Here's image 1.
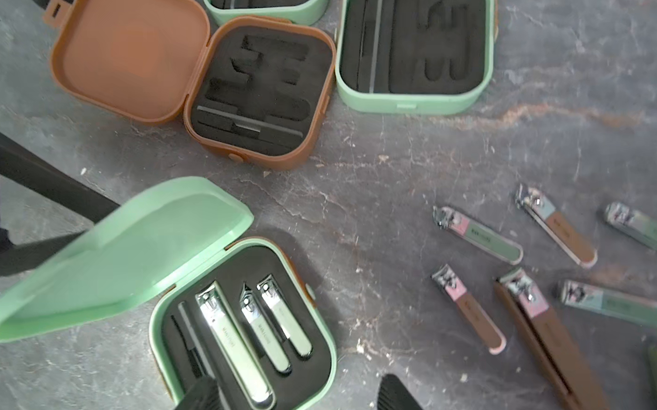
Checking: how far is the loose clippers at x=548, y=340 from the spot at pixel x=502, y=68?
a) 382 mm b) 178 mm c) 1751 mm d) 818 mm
b)

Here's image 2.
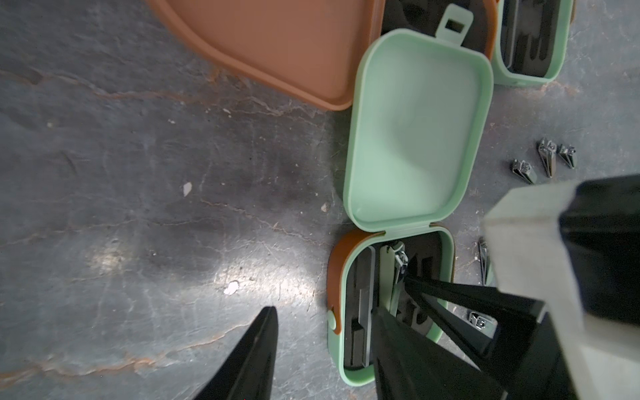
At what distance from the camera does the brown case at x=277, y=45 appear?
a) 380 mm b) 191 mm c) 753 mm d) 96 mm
d)

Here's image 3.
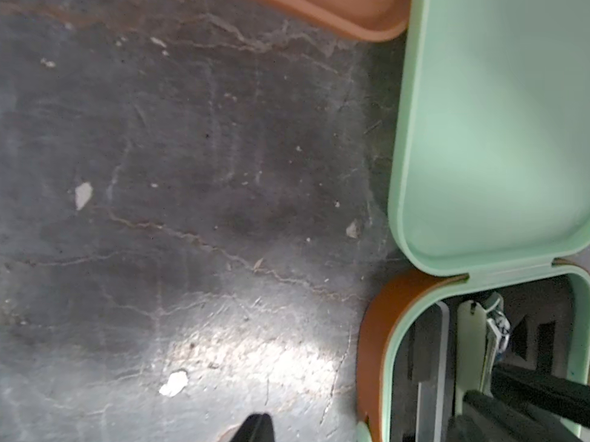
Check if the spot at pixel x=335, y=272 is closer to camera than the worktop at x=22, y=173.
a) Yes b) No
b)

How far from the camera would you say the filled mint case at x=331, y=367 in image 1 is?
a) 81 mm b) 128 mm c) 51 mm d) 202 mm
d)

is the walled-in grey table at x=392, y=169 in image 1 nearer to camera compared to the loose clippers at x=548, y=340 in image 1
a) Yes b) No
b)

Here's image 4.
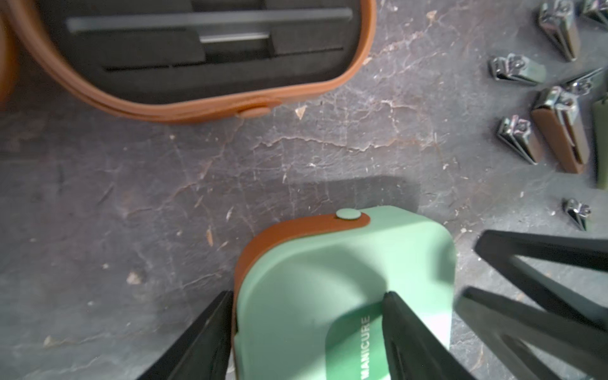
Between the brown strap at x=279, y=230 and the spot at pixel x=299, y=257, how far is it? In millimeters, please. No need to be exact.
18 mm.

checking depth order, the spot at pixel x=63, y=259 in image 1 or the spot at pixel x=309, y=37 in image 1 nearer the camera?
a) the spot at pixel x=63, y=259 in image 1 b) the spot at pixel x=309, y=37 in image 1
a)

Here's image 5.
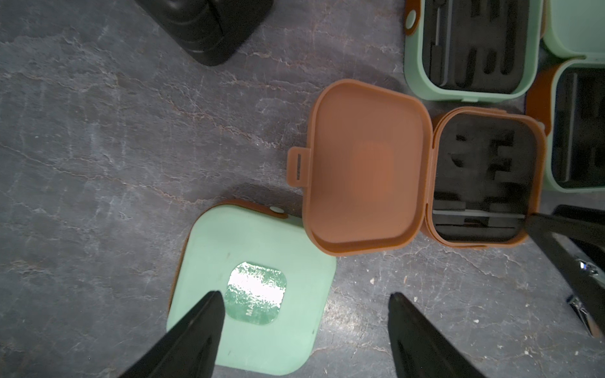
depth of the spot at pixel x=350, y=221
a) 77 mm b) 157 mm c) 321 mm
b)

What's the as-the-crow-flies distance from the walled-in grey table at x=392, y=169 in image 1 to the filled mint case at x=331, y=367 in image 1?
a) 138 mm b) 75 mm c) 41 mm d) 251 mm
a)

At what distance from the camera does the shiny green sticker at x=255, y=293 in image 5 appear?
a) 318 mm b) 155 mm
b)

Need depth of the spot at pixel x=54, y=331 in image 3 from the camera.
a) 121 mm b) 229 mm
a)

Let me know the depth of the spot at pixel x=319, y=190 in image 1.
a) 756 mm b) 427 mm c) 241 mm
c)

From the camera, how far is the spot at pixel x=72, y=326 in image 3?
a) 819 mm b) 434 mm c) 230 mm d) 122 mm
d)

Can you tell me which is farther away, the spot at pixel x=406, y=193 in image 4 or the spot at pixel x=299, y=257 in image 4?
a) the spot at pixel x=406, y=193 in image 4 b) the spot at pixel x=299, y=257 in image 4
a)

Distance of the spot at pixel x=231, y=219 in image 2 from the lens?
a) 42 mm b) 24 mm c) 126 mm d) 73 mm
c)

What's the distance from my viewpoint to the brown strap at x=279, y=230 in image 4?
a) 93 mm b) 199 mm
a)

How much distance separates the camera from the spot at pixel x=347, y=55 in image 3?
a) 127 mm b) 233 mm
a)

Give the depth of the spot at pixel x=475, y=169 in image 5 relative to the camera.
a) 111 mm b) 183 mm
b)

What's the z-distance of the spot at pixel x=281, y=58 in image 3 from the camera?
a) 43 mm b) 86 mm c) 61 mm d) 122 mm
d)

